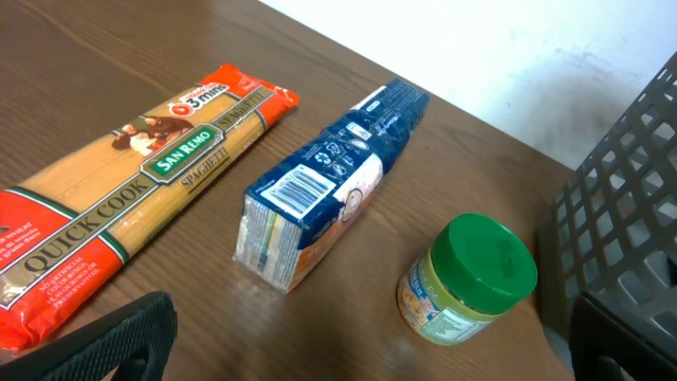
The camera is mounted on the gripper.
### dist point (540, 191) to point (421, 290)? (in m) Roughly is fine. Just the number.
0.33

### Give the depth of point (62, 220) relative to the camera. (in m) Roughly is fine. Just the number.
0.20

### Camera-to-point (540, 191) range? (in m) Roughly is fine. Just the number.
0.48

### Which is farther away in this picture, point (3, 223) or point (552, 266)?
point (552, 266)

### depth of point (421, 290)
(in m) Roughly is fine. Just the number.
0.24

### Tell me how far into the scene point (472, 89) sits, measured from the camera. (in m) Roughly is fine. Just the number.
0.56

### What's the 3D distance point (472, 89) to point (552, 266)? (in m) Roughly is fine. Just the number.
0.33

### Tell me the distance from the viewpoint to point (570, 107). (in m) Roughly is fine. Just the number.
0.51

